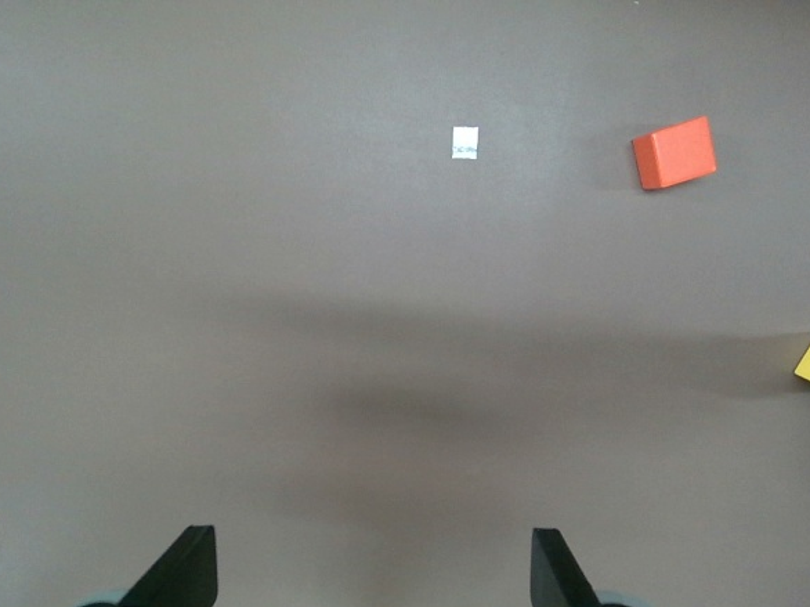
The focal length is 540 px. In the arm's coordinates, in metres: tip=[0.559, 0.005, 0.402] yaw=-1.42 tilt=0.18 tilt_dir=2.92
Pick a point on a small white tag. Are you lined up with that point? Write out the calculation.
Small white tag: pixel (466, 140)
Going straight down, the gripper lands at: (425, 297)
Error right in the image ~ 0.041 m
Error up in the image ~ 0.156 m
Image right, in the arm's axes = (cos(yaw), sin(yaw)) = (cos(-1.42), sin(-1.42)) = (0.150, -0.989)
Image up, in the arm's axes = (-sin(yaw), cos(yaw)) = (0.989, 0.150)
Move = error right * image right + error up * image up = 0.041 * (0.150, -0.989) + 0.156 * (0.989, 0.150) = (0.160, -0.017) m
Goal = tip + move = (0.559, 0.005) + (0.160, -0.017) = (0.719, -0.012) m
Length of the move = sqrt(0.160**2 + (-0.017)**2) = 0.161 m
Lined up (within 0.02 m)? 0.161 >= 0.02, so no
